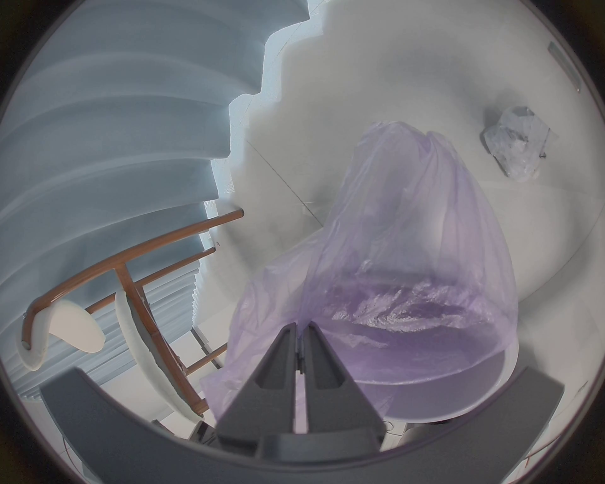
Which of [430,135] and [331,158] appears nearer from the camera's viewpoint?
[430,135]

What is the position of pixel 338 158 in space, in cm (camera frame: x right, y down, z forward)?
(7.1, -16.2, 28.8)

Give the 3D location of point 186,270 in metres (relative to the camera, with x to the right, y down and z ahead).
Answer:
(-0.658, 0.156, 0.802)

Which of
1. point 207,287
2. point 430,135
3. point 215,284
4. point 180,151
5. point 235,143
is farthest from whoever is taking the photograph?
point 207,287

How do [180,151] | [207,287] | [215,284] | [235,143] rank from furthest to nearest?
[207,287] > [215,284] > [235,143] > [180,151]

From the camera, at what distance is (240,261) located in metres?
0.62

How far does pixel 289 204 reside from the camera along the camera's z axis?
0.39m

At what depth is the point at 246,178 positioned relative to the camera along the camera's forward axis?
44.4 cm

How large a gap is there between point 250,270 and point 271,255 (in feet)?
0.53

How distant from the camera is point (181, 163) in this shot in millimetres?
369

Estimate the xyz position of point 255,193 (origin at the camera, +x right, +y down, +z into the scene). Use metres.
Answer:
(-0.133, -0.143, 0.444)

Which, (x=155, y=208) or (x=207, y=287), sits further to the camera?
(x=207, y=287)

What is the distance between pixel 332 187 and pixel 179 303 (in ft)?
5.03

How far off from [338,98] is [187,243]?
0.76 meters

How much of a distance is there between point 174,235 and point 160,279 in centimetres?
55.4

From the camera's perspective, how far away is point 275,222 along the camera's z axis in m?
0.44

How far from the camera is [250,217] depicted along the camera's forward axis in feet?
1.62

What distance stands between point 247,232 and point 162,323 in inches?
62.02

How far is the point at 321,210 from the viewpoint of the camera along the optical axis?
35.1 cm

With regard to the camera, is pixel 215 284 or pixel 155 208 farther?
pixel 215 284

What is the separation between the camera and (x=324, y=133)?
28.2cm

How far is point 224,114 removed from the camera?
13.31 inches

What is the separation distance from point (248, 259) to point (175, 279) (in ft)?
1.87
